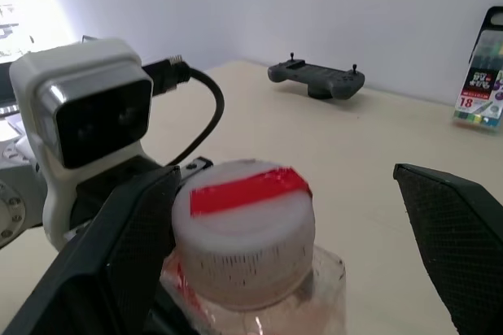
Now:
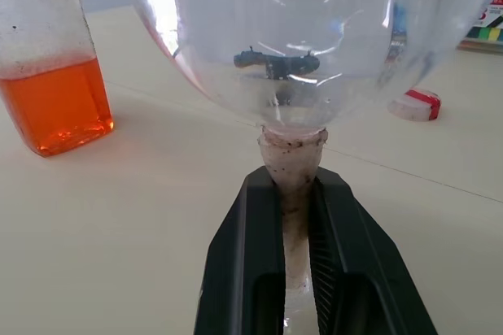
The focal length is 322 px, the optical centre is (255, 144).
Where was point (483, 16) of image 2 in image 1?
[470, 105]
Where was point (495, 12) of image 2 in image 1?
[478, 103]
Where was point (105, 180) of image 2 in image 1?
hidden
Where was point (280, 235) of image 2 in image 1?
on the gripper
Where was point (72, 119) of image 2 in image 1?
hidden
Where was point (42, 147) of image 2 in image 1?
hidden
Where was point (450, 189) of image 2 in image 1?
[395, 233]
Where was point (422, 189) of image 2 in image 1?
[380, 232]
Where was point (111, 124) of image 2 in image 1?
hidden
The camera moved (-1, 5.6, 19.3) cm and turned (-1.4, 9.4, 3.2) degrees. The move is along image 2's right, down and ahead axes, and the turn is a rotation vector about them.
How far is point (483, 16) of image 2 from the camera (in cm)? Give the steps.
In image 1: (470, 105)
Lens distortion: small
Without the rotation = (470, 105) rotated by (1.4, -9.4, -3.2) degrees = (399, 91)
Shift in x = 399 - 483 = -84 px
Pixels from centre = 399 - 255 = 144 px
Depth = (focal length * move right - pixels from centre * move ahead) / shift = (322 * (-1) - 144 * 19.3) / (-84) = (-322 - 2779.2) / (-84) = -3101.2 / (-84) = 36.9 cm
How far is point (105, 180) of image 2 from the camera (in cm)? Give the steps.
In image 1: hidden, so can't triangulate
Depth by eye: about 19.2 cm
